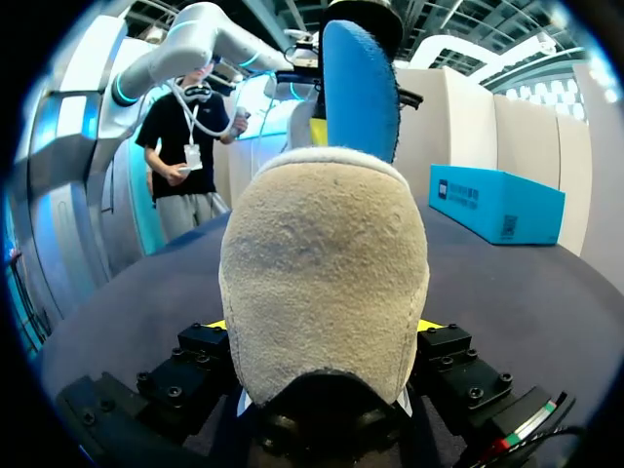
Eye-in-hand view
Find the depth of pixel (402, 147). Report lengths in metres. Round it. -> It's 1.62 m away.
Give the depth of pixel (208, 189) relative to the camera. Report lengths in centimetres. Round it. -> The camera is 88 cm from pixel (208, 189).
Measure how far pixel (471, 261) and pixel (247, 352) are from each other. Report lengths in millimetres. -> Approximately 305 mm.
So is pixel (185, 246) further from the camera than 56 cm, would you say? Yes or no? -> No
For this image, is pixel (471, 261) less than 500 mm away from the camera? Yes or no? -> Yes
